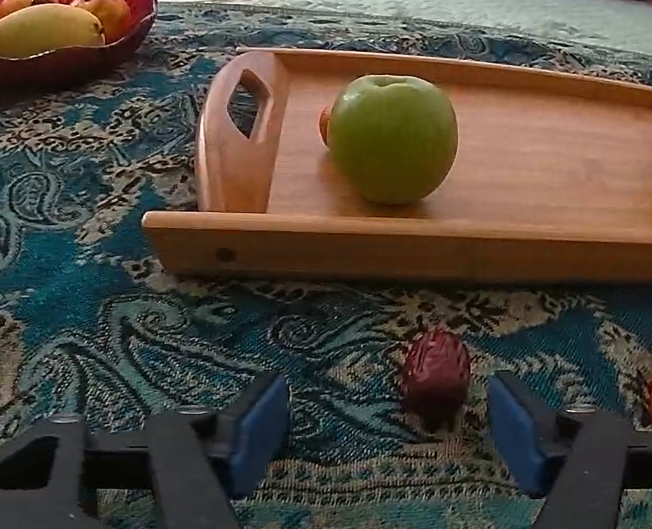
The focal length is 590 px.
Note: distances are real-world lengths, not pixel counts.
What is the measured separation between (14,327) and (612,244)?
22.8 centimetres

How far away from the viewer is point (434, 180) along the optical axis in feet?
0.835

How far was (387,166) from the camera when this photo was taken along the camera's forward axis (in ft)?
0.808

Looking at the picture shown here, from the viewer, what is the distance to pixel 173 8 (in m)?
0.630

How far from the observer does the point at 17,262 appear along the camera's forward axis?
22.4 centimetres

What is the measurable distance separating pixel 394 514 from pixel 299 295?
9.8 cm

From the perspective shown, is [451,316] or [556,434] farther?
[451,316]

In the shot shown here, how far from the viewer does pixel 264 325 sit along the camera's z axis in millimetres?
205

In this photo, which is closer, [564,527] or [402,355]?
[564,527]

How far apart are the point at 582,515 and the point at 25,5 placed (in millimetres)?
539

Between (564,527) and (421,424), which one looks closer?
(564,527)

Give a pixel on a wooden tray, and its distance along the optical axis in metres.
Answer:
(513, 247), 0.216 metres

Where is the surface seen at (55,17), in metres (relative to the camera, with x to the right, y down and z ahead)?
(-0.219, -0.190, 0.402)

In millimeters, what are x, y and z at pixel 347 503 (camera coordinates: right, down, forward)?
(5, 62, 145)

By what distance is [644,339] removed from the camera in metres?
0.200

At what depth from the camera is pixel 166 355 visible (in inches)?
7.39

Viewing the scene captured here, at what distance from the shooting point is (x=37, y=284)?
0.212 metres

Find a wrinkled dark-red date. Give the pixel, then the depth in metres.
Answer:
[434, 373], 0.164 metres

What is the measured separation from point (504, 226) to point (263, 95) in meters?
0.194
